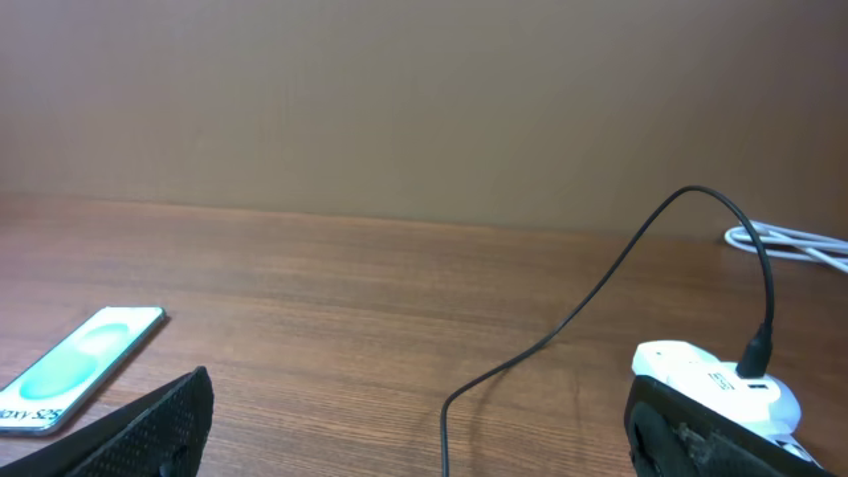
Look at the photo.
Lining up the fingers on the phone means moving them 28.4 centimeters to the left and 17.1 centimeters down.
The scene depth at the phone is 31.9 centimeters.
